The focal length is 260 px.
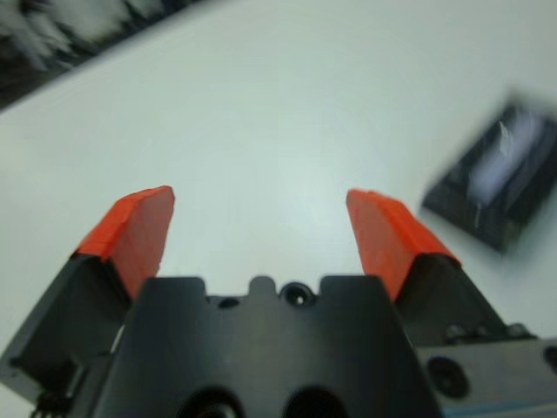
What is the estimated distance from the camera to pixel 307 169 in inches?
8.53

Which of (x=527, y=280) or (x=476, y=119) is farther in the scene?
(x=476, y=119)

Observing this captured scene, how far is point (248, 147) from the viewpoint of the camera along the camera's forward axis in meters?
0.245

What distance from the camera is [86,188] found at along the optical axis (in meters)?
0.259

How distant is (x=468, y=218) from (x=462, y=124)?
10.1 cm

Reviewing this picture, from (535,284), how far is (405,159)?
4.35 inches

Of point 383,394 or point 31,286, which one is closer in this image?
point 383,394

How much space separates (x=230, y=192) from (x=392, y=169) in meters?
0.129

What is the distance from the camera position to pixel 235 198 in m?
0.215

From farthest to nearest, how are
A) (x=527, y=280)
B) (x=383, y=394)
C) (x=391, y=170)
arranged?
(x=391, y=170) → (x=527, y=280) → (x=383, y=394)

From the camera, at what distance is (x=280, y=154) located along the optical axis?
0.231 meters

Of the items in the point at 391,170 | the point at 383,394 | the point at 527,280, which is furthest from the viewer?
the point at 391,170

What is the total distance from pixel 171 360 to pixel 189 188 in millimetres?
198

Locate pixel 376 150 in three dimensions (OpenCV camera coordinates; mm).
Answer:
(93, -56, 213)

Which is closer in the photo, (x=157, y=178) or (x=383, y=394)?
(x=383, y=394)

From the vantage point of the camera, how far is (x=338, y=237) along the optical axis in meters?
0.177

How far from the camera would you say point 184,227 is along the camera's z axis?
0.208 meters

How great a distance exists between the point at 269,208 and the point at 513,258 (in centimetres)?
15.3

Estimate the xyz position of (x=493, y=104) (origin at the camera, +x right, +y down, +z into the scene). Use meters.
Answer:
(0.194, -0.096, 0.215)

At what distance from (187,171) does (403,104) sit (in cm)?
20.5

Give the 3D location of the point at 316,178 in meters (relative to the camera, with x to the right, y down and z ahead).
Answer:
(0.044, -0.032, 0.209)

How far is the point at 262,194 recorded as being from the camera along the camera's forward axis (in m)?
0.211

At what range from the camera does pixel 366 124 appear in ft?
0.760
